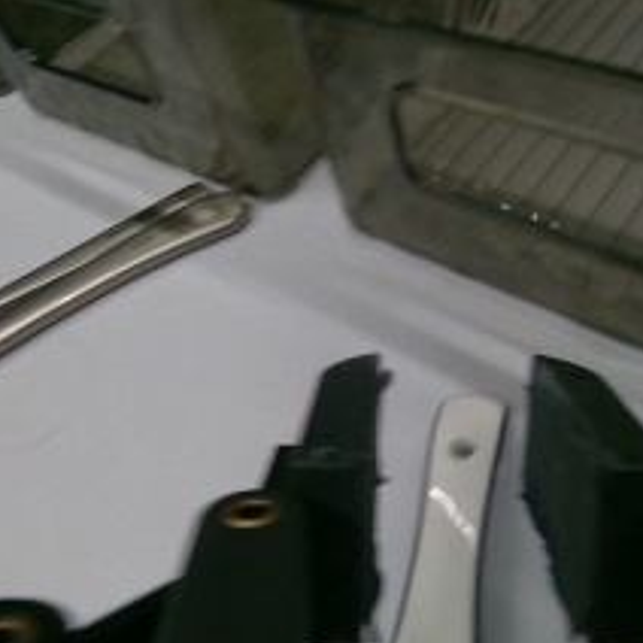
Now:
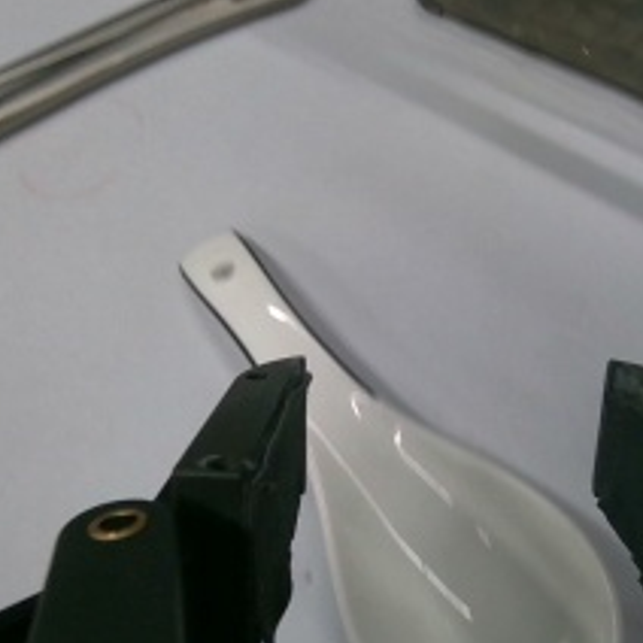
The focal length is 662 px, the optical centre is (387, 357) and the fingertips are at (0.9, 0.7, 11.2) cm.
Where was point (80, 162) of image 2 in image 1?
[31, 409]
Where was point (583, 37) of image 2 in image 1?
[505, 259]
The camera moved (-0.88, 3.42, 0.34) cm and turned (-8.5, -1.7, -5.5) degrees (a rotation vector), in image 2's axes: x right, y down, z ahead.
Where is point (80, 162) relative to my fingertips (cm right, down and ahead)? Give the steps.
Match in image 1: (31, 409)
Lens distortion: small
With the camera's turn undone = (31, 409) rotated by (8.5, 1.7, 5.5) degrees = (56, 278)
Disparity in y = 278 − 162 = 116 px
Pixels from centre = 278 − 357 = -79 px
Depth = (focal length × move down − pixels from centre × move ahead) / disparity = (662 × 3.42 − (-79) × 0.34) / 116 = (2264.04 − (-26.86)) / 116 = 2290.9 / 116 = 19.7 cm
Right of the camera = (x − centre x) × depth / focal length = (80 − 387) × 19.7 / 662 = -9.1 cm
Down from the camera = (y − centre y) × depth / focal length = (162 − 357) × 19.7 / 662 = -5.8 cm
From the fingertips = (right, down, depth) − fingertips = (-9.1, -5.8, 19.7) − (0.9, 0.7, 11.2) = (-10.0, -6.5, 8.5) cm
Would closing now pinch that exact spot? no
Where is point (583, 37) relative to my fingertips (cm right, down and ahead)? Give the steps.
Match in image 1: (505, 259)
Lens distortion: small
With the camera's turn undone = (505, 259) rotated by (8.5, 1.7, 5.5) degrees = (544, 168)
Disparity in y = 168 − 37 = 131 px
Pixels from centre = 168 − 357 = -189 px
Depth = (focal length × move down − pixels from centre × move ahead) / disparity = (662 × 3.42 − (-189) × 0.34) / 131 = (2264.04 − (-64.26)) / 131 = 2328.3 / 131 = 17.8 cm
Right of the camera = (x − centre x) × depth / focal length = (583 − 387) × 17.8 / 662 = 5.3 cm
Down from the camera = (y − centre y) × depth / focal length = (37 − 357) × 17.8 / 662 = -8.6 cm
From the fingertips = (right, down, depth) − fingertips = (5.3, -8.6, 17.8) − (0.9, 0.7, 11.2) = (4.4, -9.3, 6.6) cm
Would closing now pinch that exact spot? no
